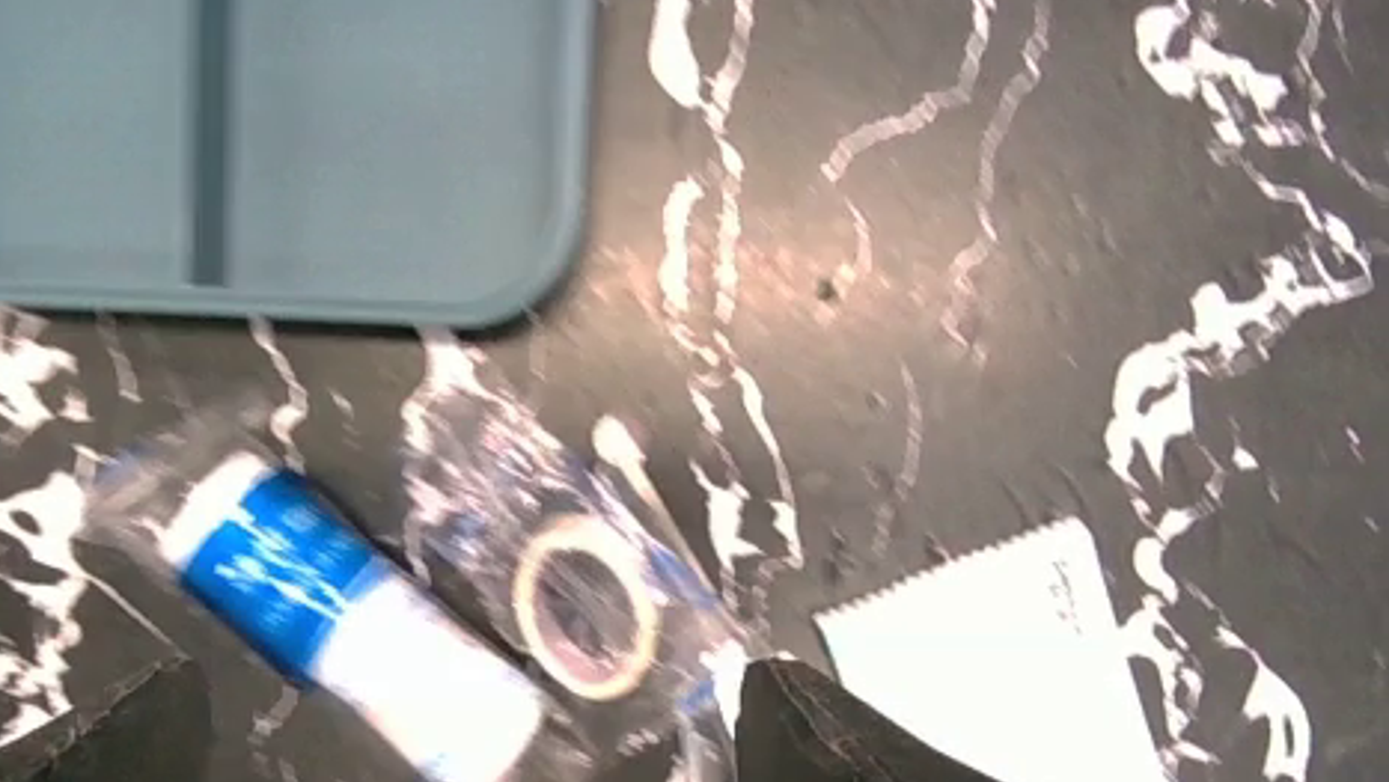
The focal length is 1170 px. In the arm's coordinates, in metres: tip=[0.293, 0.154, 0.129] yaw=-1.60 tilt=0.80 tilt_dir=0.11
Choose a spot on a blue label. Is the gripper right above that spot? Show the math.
Blue label: pixel (284, 566)
Where the gripper would land: (546, 592)
Error right in the image ≈ -0.050 m
Error up in the image ≈ 0.007 m
Image right, in the arm's axes = (cos(yaw), sin(yaw)) = (cos(-1.60), sin(-1.60)) = (-0.029, -1.000)
Image up, in the arm's axes = (-sin(yaw), cos(yaw)) = (1.000, -0.029)
Move = error right * image right + error up * image up = -0.050 * (-0.029, -1.000) + 0.007 * (1.000, -0.029) = (0.008, 0.050) m
Target = tip + move = (0.293, 0.154) + (0.008, 0.050) = (0.301, 0.204) m
Length of the move = sqrt(0.008^2 + 0.050^2) = 0.051 m
Lined up (within 0.02 m)? 0.051 >= 0.02, so no
